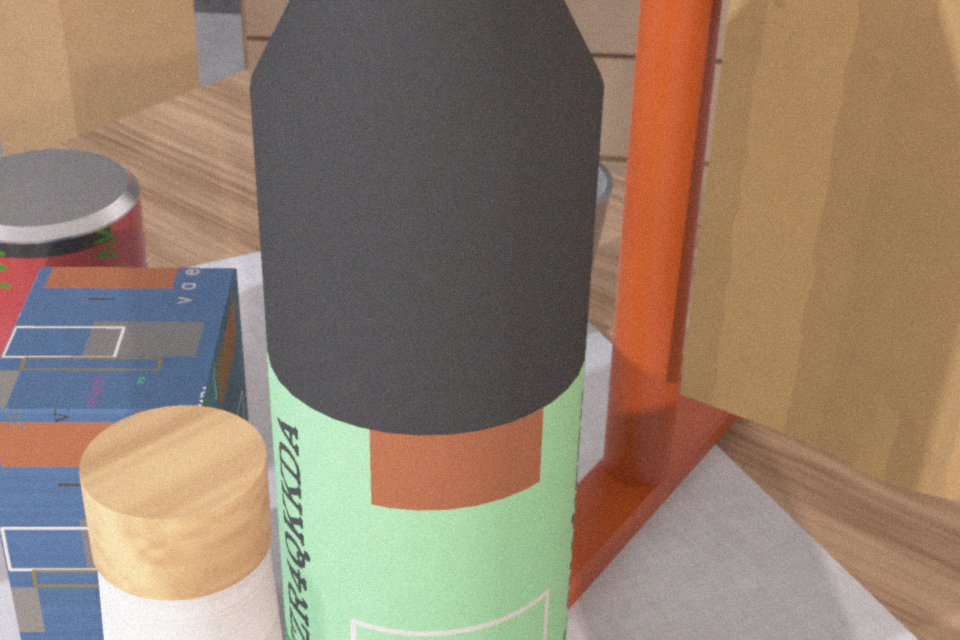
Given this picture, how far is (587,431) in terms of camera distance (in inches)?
25.07

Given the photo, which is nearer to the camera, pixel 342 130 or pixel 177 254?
pixel 342 130

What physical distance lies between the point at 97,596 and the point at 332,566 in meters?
0.085

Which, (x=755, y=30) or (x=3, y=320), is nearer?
(x=755, y=30)

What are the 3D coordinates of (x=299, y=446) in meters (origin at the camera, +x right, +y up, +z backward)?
(-0.048, -0.034, -0.396)

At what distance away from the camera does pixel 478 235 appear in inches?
13.63

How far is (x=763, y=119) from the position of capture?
474 mm

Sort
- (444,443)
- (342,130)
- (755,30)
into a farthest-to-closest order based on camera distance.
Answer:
(755,30), (444,443), (342,130)

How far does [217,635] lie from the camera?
24.6 cm

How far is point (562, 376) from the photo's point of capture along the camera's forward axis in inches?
15.28

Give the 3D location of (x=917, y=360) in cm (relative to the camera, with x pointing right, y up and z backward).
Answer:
(14.0, -1.3, -47.5)

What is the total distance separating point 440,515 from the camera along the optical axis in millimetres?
389

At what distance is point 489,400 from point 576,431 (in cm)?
4.7

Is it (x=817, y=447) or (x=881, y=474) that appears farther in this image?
(x=817, y=447)

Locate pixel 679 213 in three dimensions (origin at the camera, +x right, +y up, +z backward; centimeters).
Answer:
(7.0, 3.7, -52.2)

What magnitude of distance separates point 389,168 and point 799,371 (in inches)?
8.71

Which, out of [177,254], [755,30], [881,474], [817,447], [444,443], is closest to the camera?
[444,443]

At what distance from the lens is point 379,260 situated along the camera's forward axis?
0.349m

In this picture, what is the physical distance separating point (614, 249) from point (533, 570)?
14.91 inches

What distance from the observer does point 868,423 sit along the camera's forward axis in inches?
19.51

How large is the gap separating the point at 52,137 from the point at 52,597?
168.5 centimetres

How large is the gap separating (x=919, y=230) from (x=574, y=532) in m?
0.181

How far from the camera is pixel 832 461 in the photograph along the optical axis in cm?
62.6
